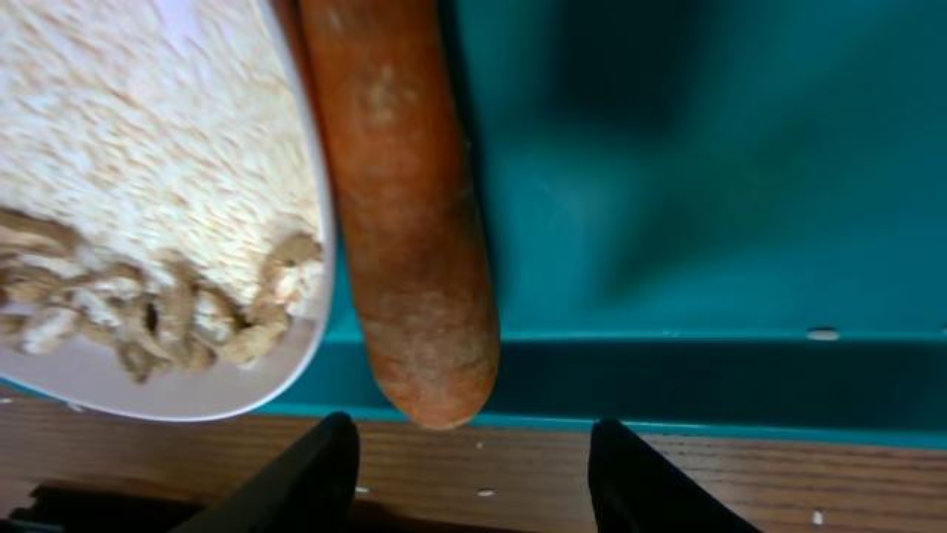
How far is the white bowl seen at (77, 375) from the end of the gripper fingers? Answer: 5.4 inches away.
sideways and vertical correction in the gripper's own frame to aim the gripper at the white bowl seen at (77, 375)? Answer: Move the gripper 4.9 inches to the left and 1.0 inches down.
